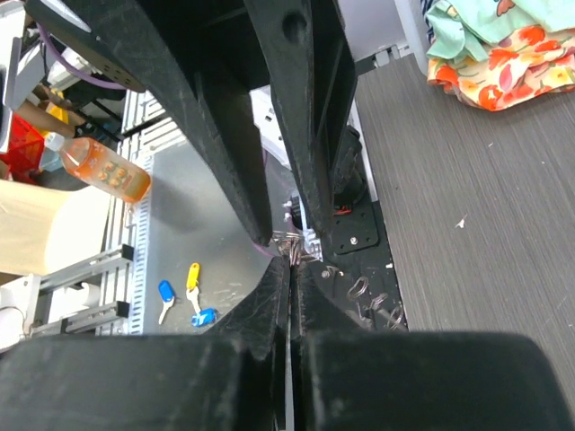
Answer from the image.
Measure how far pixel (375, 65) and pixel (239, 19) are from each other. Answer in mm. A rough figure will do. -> 620
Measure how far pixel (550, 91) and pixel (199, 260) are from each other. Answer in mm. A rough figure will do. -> 595
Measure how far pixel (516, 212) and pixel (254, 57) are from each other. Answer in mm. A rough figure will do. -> 443
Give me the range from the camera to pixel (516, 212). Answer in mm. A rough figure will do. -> 481
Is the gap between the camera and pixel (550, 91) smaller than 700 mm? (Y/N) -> Y
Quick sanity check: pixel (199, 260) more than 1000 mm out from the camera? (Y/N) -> N
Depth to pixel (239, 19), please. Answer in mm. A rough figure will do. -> 146
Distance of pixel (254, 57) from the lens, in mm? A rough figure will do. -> 166
